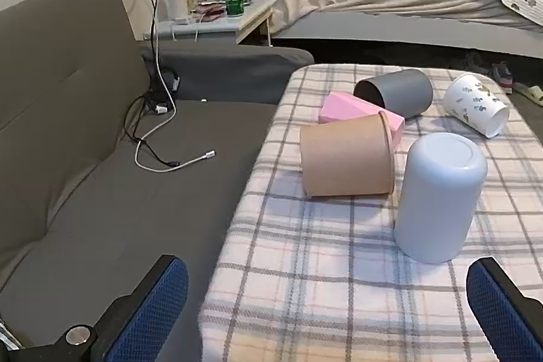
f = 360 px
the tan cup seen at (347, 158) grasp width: 0.087 m
